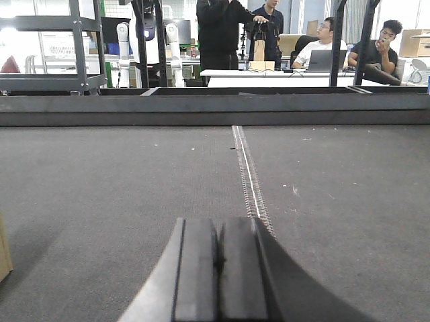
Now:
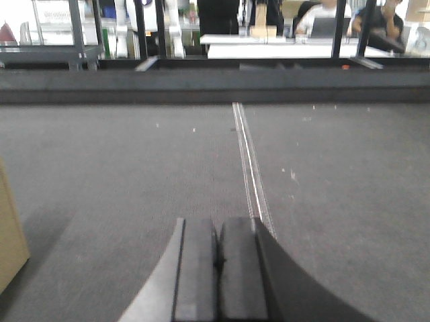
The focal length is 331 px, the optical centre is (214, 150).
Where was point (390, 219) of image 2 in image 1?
[399, 232]
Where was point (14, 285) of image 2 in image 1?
out of view
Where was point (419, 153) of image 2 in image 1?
[424, 170]
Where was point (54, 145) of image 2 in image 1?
[49, 163]
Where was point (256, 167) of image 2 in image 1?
[257, 182]
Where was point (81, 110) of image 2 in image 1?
[80, 131]
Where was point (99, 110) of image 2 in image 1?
[98, 131]
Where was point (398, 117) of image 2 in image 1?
[399, 138]
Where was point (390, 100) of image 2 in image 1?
[390, 123]
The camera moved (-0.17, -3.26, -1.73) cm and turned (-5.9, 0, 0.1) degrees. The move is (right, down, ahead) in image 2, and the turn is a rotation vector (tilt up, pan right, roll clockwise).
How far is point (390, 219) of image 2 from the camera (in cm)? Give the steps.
In image 1: (399, 232)
Lens distortion: small
Without the rotation = (399, 232) rotated by (5.9, 0, -0.1) degrees = (395, 196)
Disparity in y = 196 − 219 = -23 px
Pixels from centre = 196 − 150 = 46 px
Depth = (focal length × move down − pixels from centre × move ahead) ÷ disparity = (331 × (-3.26) − 46 × (-1.73)) ÷ (-23) = (-1079.06 − (-79.58)) ÷ (-23) = -999.48 ÷ (-23) = 43.5 cm
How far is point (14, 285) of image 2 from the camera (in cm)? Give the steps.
In image 1: out of view, so can't triangulate
Depth ≈ 33.8 cm
